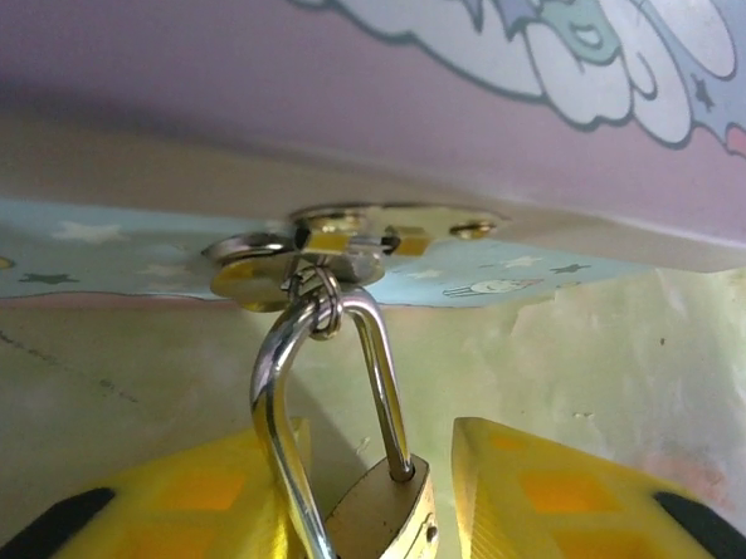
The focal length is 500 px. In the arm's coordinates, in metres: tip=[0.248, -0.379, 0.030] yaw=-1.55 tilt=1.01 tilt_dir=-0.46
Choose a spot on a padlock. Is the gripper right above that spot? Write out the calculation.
Padlock: pixel (378, 521)
Going straight down, the gripper lands at: (338, 412)
Offset right in the picture ≈ -0.005 m (measured parallel to the ground, though from here the point appears right of the landing spot)
Offset up in the picture ≈ -0.018 m
Picture right, in the arm's axes = (cos(yaw), sin(yaw)) = (cos(-1.55), sin(-1.55)) = (0.021, -1.000)
Picture up, in the arm's axes = (-sin(yaw), cos(yaw)) = (1.000, 0.021)
Move = offset right × picture right + offset up × picture up = -0.005 × (0.021, -1.000) + (-0.018) × (1.000, 0.021) = (-0.018, 0.005) m
New position = tip + move = (0.248, -0.379) + (-0.018, 0.005) = (0.230, -0.374) m
Distance to move = √((-0.018)² + 0.005²) = 0.019 m
Lined up (within 0.02 m)? 0.019 < 0.02, so yes
